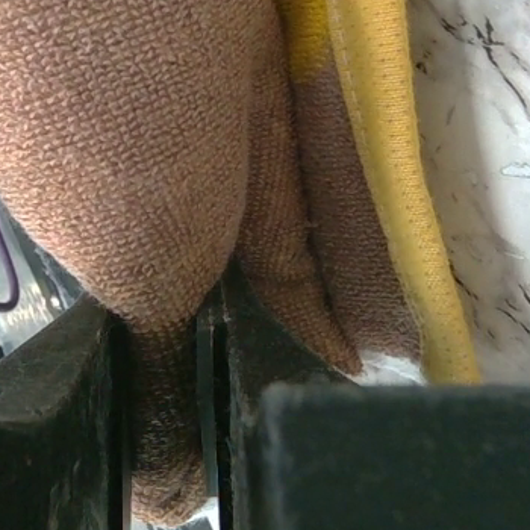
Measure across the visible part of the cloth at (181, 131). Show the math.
Real span ≈ 6.9 cm
Endpoints: (13, 213), (403, 25)
Span in pixels = √((403 − 13)² + (213 − 25)²) = 433 px
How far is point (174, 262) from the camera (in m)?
0.10
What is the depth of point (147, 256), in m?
0.10
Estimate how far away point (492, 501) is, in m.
0.03
